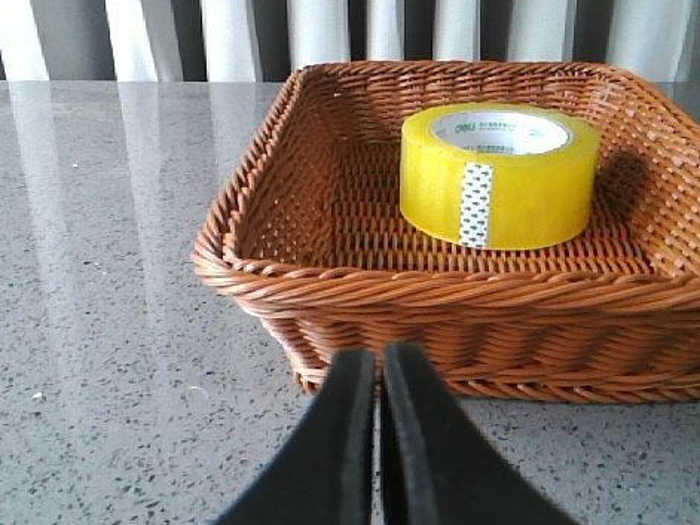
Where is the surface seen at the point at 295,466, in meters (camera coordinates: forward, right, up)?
(0.079, -0.006, -0.021)

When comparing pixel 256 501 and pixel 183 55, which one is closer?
pixel 256 501

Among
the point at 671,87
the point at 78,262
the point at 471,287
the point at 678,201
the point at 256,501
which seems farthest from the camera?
the point at 671,87

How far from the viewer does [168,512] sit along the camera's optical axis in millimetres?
259

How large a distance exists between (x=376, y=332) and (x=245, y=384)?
0.073 meters

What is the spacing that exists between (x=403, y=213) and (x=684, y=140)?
161 millimetres

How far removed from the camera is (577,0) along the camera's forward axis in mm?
733

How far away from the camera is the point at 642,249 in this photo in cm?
38.9

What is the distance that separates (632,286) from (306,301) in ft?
0.367

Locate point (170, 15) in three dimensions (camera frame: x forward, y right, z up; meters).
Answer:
(0.746, -0.184, 0.253)

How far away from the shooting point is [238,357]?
333 mm

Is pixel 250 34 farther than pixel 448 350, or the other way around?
pixel 250 34

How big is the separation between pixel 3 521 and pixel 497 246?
0.835ft

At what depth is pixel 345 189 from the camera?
1.543 feet

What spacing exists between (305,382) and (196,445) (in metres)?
0.049

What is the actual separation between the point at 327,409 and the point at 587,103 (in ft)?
1.580

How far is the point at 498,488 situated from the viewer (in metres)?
0.073

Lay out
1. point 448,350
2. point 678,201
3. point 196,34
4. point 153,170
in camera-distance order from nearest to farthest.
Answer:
point 448,350 < point 678,201 < point 153,170 < point 196,34

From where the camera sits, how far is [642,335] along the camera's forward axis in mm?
266

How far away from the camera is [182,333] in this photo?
0.351 m

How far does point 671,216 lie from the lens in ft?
1.217

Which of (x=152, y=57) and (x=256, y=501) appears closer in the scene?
(x=256, y=501)

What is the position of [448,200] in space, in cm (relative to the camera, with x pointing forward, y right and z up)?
(38.7, 5.3, 3.3)
